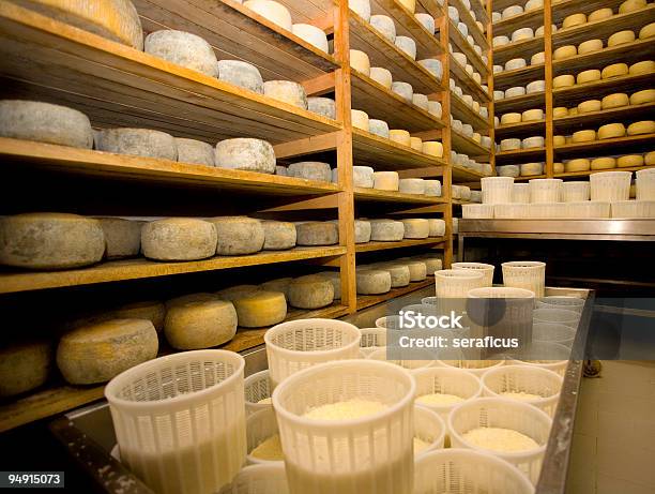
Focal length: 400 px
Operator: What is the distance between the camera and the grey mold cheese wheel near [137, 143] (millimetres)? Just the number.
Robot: 805
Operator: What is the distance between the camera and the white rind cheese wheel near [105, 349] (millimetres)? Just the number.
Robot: 708
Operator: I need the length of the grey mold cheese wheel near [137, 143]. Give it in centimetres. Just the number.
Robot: 16.5
